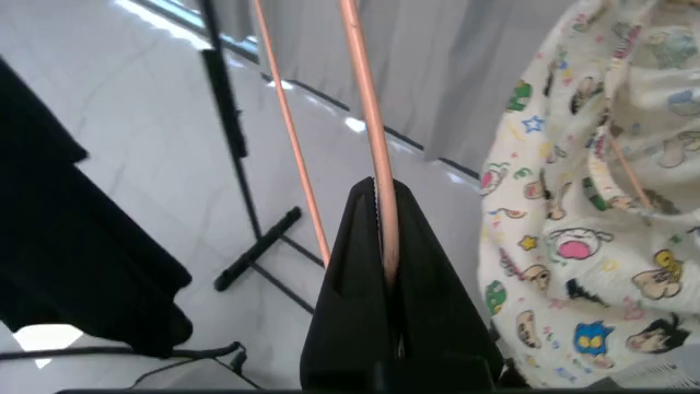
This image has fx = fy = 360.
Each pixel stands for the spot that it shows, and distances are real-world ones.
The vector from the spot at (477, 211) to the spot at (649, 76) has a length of 1.2 m.
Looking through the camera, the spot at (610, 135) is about 0.4 m away.
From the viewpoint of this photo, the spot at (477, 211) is 1.5 m away.
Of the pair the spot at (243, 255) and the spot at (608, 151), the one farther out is the spot at (243, 255).
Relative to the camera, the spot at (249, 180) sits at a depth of 1.5 m.
